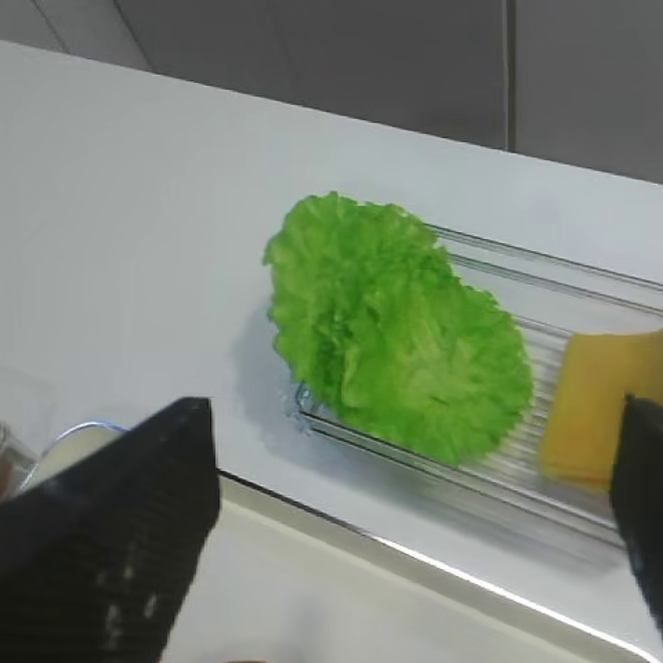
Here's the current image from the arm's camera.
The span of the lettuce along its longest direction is 16.6 cm.
